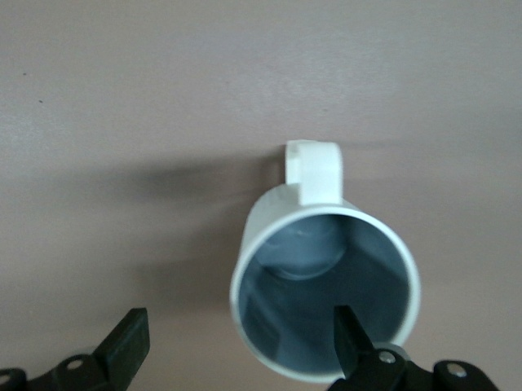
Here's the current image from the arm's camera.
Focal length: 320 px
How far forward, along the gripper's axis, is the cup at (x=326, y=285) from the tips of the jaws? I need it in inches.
1.8 inches.

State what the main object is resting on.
The mug is on a plain, light-coloured surface.

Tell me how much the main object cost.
I can't tell from the photo.

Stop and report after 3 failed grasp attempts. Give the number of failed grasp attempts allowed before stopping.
3 failed attempts

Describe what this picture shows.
A white mug with a dark interior sits on a plain, light-coloured surface, with two black gripper fingers at the bottom of the view.

